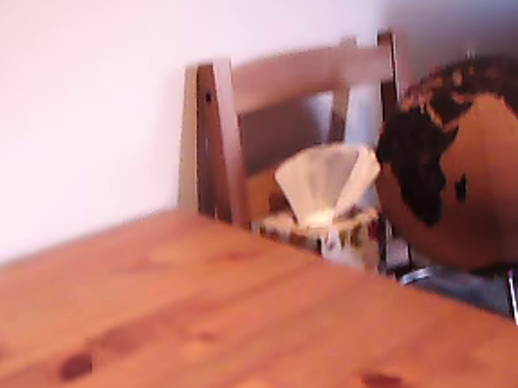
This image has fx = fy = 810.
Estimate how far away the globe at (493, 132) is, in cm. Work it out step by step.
Real span ≈ 24.9 cm
Edges: (493, 55), (493, 269)
Span in the image = 269 − 55 = 214 px
Distance from the camera = focal length × real span ÷ span in the image = 810 × 24.9 ÷ 214 = 94.2 cm
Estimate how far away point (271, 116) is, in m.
1.11
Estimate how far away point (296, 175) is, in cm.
105.1
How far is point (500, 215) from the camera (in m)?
0.91
